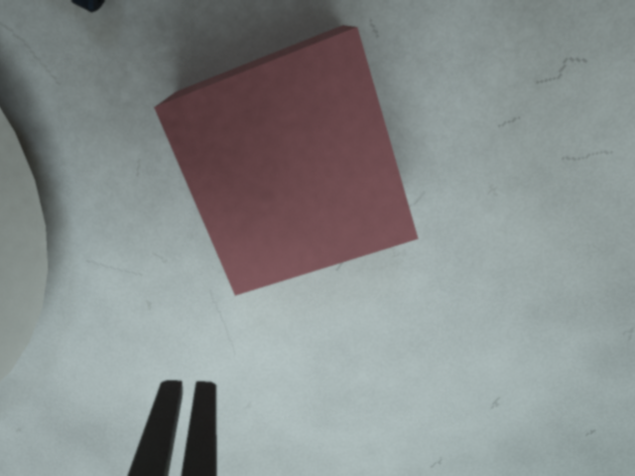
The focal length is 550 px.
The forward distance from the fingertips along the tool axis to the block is 39 millimeters.
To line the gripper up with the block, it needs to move 20 millimeters to the right.
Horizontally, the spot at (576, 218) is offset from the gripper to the right.
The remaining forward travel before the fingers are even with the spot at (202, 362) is 66 millimeters.
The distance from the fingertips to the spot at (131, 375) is 87 millimeters.
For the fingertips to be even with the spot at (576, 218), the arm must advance 63 millimeters.
